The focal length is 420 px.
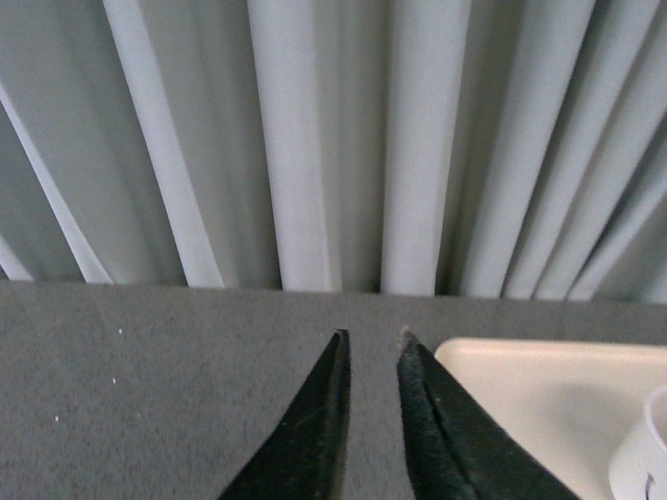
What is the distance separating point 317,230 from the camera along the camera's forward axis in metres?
0.485

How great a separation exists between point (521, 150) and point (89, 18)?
43.8 cm

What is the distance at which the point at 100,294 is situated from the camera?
561 mm

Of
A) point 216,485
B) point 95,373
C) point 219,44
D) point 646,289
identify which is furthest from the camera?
point 646,289

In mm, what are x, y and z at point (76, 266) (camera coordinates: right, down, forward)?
(-364, 14, 585)

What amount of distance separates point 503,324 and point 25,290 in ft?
2.093

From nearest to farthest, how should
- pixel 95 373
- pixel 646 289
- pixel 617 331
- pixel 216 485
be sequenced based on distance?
pixel 216 485, pixel 95 373, pixel 617 331, pixel 646 289

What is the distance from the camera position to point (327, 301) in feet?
1.794

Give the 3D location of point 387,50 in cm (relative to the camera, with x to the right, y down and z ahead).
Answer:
(5.2, -19.7, 39.6)

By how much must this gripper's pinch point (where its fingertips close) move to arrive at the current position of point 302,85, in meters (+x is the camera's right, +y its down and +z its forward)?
(-0.037, -0.179, 0.282)

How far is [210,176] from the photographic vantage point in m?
0.466

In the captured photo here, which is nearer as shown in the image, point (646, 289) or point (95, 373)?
point (95, 373)

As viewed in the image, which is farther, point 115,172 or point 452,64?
point 115,172

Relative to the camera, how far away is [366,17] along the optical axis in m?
0.376

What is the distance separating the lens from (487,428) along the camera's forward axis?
68mm

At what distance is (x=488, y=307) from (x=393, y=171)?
221mm

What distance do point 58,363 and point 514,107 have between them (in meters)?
0.543

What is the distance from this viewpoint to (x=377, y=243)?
53.4 centimetres

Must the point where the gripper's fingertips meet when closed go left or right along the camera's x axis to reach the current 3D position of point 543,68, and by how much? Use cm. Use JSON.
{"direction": "right", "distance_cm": 17.2}

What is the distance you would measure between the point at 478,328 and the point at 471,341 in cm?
4.4

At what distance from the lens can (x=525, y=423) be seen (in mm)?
382

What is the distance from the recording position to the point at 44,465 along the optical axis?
35.2 cm

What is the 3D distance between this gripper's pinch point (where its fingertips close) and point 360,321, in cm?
41.3

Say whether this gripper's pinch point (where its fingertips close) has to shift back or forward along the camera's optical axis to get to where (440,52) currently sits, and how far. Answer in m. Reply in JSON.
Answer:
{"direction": "forward", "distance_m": 0.261}

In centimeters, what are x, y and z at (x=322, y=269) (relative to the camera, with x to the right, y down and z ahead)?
(-1.3, 1.7, 52.5)

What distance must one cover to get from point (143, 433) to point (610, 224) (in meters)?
0.532

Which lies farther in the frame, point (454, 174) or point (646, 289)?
point (646, 289)
